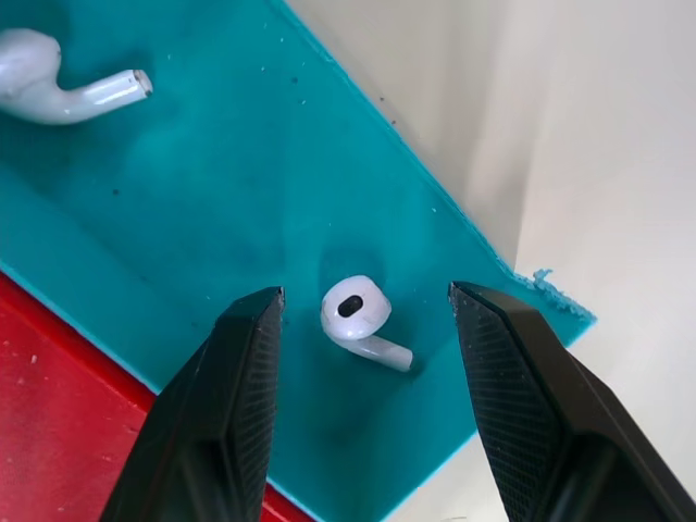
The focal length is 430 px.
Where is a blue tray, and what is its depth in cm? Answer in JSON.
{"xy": [218, 195], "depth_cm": 11.8}
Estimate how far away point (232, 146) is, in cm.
11.5
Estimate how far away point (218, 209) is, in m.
0.118
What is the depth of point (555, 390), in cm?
6.1
